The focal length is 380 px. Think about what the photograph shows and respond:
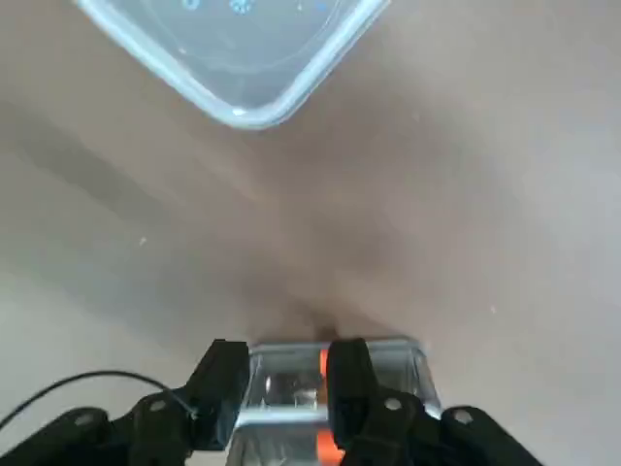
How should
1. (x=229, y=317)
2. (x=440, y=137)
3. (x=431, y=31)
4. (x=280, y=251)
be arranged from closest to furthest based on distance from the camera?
(x=431, y=31)
(x=440, y=137)
(x=280, y=251)
(x=229, y=317)

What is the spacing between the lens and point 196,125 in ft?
0.62

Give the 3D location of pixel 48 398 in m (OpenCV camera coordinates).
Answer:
(-0.232, 0.141, 0.325)

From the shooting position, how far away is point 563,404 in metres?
0.30

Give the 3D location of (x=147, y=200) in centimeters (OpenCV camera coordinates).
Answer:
(-9.5, -2.1, 21.3)

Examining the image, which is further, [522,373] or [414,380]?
[522,373]

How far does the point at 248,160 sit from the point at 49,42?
0.10 metres

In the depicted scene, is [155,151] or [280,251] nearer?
[155,151]

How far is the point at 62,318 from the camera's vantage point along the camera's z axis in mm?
270

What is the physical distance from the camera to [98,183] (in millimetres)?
208

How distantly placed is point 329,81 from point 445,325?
17.7 centimetres

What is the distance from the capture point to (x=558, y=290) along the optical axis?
0.772 feet

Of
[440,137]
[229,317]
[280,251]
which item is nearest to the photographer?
[440,137]

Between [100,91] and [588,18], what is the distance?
0.723ft

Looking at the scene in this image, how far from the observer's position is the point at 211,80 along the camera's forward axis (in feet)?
0.57

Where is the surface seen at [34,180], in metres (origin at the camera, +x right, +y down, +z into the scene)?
(-0.156, -0.032, 0.208)

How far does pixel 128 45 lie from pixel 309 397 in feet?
0.70

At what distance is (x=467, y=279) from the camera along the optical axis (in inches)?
9.18

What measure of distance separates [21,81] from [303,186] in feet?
0.48

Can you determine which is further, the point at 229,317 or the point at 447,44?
the point at 229,317

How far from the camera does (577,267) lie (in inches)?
8.84

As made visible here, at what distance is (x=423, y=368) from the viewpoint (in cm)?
24.7

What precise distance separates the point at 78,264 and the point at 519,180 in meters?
0.27
